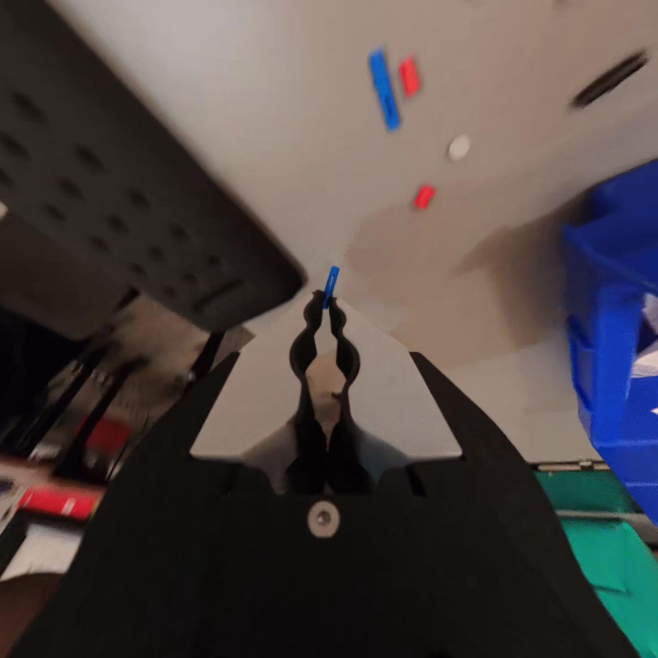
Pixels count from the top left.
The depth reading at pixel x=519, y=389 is 26.0 centimetres.
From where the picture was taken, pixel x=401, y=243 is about 15.5 centimetres away.
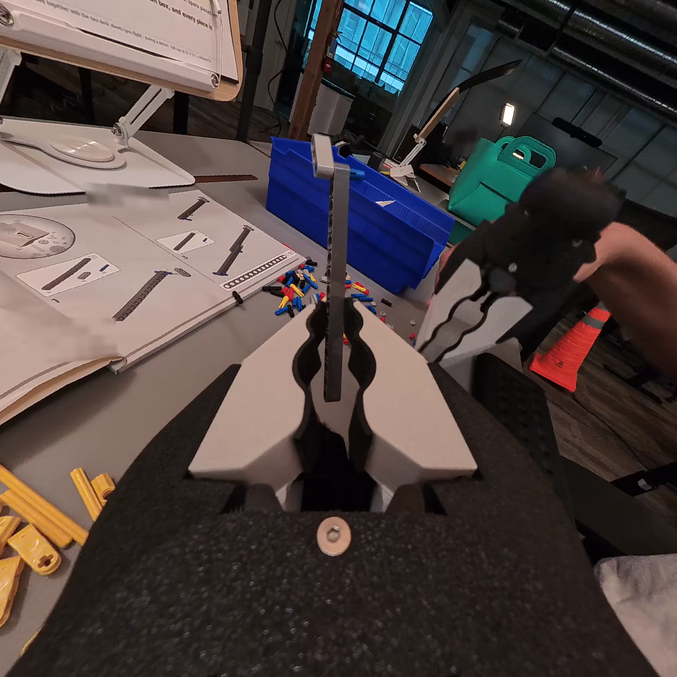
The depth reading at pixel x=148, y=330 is 22.2 centimetres.
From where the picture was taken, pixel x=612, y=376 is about 264.5 centimetres away.
